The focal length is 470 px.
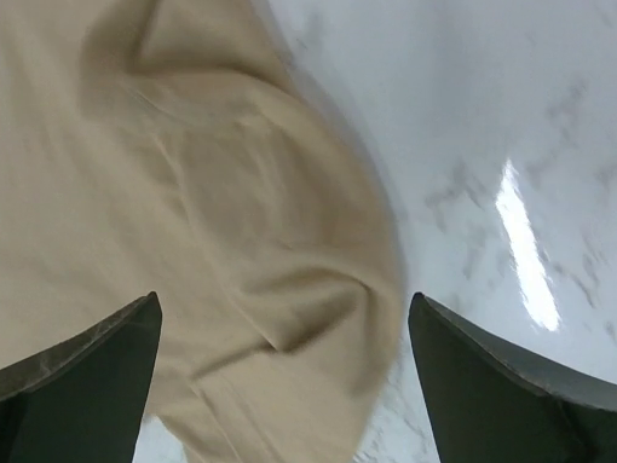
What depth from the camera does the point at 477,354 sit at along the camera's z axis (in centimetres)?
9.7

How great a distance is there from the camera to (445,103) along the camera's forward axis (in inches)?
8.00

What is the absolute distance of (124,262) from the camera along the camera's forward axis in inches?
10.40

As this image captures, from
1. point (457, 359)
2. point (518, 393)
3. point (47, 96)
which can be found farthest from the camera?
point (47, 96)

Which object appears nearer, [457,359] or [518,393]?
[518,393]

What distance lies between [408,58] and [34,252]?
0.239 meters

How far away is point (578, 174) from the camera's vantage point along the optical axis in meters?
0.196

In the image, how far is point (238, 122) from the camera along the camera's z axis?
0.747 ft

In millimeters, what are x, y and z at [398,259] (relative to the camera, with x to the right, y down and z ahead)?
(42, 13, 223)

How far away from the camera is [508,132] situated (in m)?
0.199

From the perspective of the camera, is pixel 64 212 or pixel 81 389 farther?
pixel 64 212

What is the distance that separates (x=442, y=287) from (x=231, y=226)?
10.4 centimetres

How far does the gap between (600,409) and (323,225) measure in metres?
0.162

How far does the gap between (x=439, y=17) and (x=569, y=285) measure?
126mm

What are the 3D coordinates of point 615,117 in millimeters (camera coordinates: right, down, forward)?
(120, -44, 189)

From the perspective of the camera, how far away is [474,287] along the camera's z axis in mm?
217

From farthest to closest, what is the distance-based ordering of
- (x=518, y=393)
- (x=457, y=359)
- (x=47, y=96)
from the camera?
(x=47, y=96) → (x=457, y=359) → (x=518, y=393)

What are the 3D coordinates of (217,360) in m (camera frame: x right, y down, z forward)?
(-0.052, 0.073, 0.263)

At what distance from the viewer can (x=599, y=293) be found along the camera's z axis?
205 mm

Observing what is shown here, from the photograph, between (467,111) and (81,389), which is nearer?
(81,389)

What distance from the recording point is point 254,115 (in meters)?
0.225

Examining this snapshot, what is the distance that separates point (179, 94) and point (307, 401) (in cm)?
17.1
